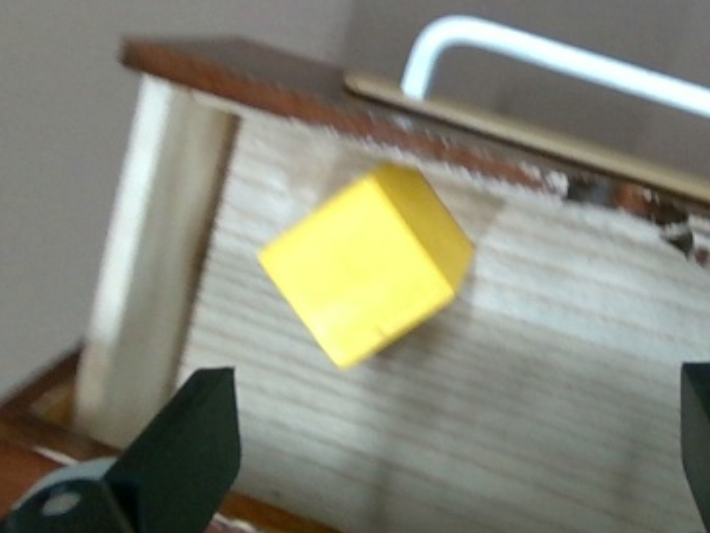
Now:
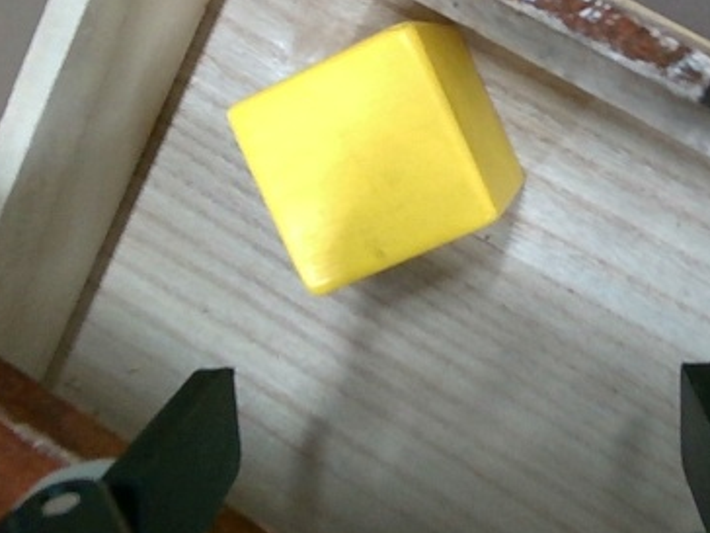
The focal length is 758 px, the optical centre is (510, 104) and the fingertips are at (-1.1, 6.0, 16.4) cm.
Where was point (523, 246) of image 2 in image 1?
[484, 297]
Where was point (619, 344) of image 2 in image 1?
[565, 353]
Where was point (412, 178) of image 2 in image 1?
[394, 277]
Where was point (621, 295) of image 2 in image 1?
[560, 318]
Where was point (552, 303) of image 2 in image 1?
[513, 333]
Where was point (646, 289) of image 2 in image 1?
[577, 311]
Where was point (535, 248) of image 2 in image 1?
[492, 297]
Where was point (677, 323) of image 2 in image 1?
[603, 330]
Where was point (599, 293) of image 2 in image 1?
[544, 320]
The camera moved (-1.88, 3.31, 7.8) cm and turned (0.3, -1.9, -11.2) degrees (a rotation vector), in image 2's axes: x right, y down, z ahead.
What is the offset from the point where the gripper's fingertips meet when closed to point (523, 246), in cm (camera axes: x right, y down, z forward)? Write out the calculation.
In image 1: (484, 297)
Lens distortion: small
Without the rotation = (484, 297) rotated by (-0.3, 1.9, 11.2) degrees = (472, 295)
Shift in x = 472 − 523 = -51 px
Pixels from centre = 472 − 510 = -38 px
Depth = (focal length × move right − pixels from centre × move ahead) / shift = (758 × (-1.88) − (-38) × 7.8) / (-51) = (-1425.04 − (-296.4)) / (-51) = -1128.64 / (-51) = 22.1 cm
Right of the camera = (x − centre x) × depth / focal length = (523 − 510) × 22.1 / 758 = 0.4 cm
Down from the camera = (y − centre y) × depth / focal length = (246 − 104) × 22.1 / 758 = 4.1 cm
Offset = (right, down, depth) − fingertips = (0.4, 4.1, 22.1) − (-1.1, 6.0, 16.4) = (1.5, -1.9, 5.7) cm
Is that point where the fingertips would close? no
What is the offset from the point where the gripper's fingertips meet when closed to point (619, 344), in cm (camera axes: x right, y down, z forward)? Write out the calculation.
In image 1: (565, 353)
Lens distortion: small
Without the rotation = (565, 353) rotated by (-0.3, 1.9, 11.2) degrees = (540, 366)
Shift in x = 540 − 619 = -79 px
Pixels from centre = 540 − 510 = 30 px
Depth = (focal length × move right − pixels from centre × move ahead) / shift = (758 × (-1.88) − 30 × 7.8) / (-79) = (-1425.04 − 234) / (-79) = -1659.04 / (-79) = 21.0 cm
Right of the camera = (x − centre x) × depth / focal length = (619 − 510) × 21.0 / 758 = 3.0 cm
Down from the camera = (y − centre y) × depth / focal length = (344 − 104) × 21.0 / 758 = 6.6 cm
Offset = (right, down, depth) − fingertips = (3.0, 6.6, 21.0) − (-1.1, 6.0, 16.4) = (4.1, 0.6, 4.6) cm
Is that point where the fingertips would close? no
